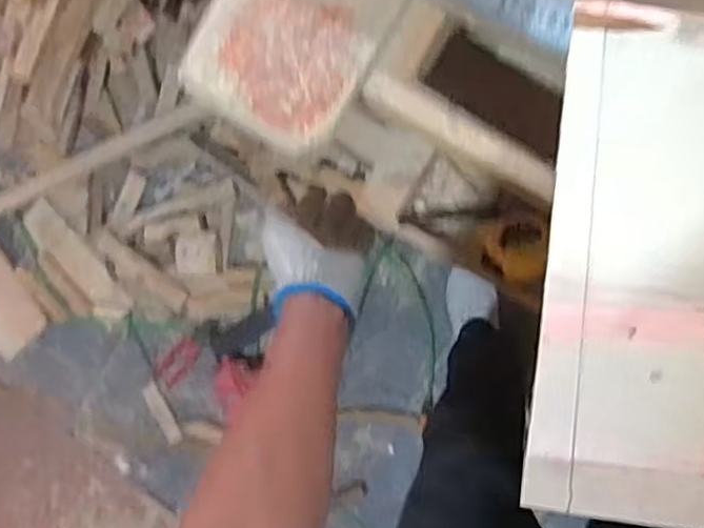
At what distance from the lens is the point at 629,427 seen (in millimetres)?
352

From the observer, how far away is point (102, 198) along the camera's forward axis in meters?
1.58

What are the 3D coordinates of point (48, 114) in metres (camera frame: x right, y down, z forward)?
(-0.617, -0.308, 1.596)

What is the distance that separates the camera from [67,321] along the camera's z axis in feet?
5.28

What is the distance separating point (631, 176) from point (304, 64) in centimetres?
30.9

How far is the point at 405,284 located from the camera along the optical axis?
4.489 feet

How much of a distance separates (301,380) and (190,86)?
0.27 m

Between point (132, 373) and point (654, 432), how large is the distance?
53.81 inches

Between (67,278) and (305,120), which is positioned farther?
(67,278)

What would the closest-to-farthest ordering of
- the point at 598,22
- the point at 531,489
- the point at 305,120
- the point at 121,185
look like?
the point at 531,489, the point at 598,22, the point at 305,120, the point at 121,185

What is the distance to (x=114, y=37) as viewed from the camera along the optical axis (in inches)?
49.20

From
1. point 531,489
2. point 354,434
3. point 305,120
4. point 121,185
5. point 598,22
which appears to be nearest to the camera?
point 531,489

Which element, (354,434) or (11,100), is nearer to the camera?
(354,434)

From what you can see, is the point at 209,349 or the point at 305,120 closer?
the point at 305,120

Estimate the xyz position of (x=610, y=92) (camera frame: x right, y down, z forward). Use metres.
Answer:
(0.155, -0.103, 0.402)

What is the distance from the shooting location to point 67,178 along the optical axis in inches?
63.29

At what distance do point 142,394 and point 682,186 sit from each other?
4.481 ft

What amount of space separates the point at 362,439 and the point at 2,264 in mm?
876

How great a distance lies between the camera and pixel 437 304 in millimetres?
1344

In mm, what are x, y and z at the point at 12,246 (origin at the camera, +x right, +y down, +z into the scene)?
(-714, -32, 1640)

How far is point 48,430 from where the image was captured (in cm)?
161.2

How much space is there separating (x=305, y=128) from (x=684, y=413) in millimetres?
378

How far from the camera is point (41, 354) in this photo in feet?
5.32
